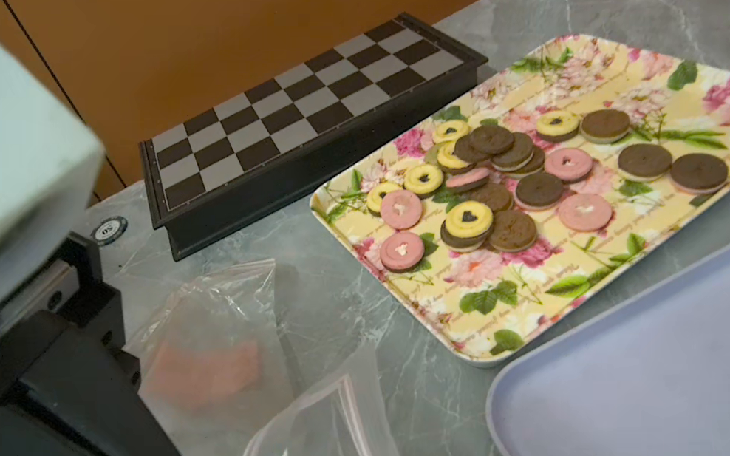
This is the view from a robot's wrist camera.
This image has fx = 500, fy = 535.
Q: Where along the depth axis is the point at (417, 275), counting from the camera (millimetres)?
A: roughly 345mm
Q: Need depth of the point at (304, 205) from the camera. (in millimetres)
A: roughly 436mm
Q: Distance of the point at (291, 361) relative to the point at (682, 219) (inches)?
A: roughly 10in
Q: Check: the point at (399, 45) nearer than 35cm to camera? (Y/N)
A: N
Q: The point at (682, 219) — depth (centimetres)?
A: roughly 32cm
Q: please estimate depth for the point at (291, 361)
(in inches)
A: roughly 13in
